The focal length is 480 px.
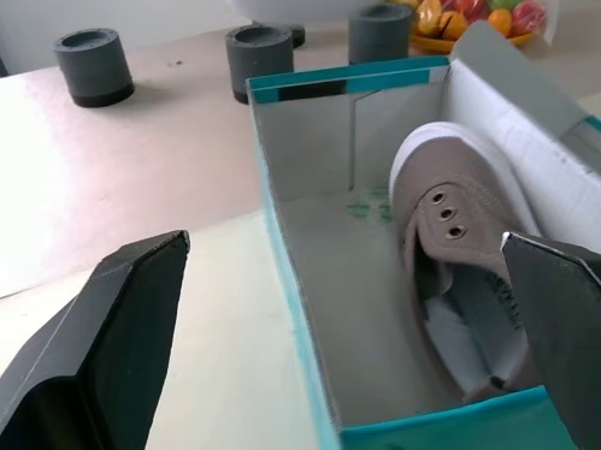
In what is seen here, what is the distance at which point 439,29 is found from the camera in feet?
1.676

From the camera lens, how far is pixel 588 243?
20.0 centimetres

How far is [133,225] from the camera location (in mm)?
331

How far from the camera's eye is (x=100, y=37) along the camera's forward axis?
1.592 ft

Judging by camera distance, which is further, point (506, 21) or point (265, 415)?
point (506, 21)

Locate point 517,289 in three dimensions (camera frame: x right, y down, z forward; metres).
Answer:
(0.046, 0.014, 0.099)

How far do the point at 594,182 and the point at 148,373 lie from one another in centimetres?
19.2

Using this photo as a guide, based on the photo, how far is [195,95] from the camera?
0.495 metres

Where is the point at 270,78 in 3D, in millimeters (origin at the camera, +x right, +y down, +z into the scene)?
(-18, -88, 284)

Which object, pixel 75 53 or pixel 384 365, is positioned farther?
pixel 75 53

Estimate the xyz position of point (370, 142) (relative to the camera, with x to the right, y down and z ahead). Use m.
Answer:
(0.047, -0.055, 0.317)

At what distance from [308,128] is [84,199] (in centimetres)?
18.2

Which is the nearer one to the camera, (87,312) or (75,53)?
(87,312)

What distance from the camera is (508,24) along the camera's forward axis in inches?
19.79

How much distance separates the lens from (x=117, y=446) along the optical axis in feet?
0.220

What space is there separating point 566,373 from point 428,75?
25.1cm

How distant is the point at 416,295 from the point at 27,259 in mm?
245

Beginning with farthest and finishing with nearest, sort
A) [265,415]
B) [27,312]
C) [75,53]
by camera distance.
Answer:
[75,53]
[27,312]
[265,415]

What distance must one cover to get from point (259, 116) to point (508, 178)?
14.8 centimetres

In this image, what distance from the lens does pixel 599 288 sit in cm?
7.1

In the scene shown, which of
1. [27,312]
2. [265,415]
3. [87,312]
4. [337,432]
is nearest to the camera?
[87,312]

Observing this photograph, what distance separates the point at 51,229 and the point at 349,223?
0.207 m

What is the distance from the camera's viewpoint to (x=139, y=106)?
484mm
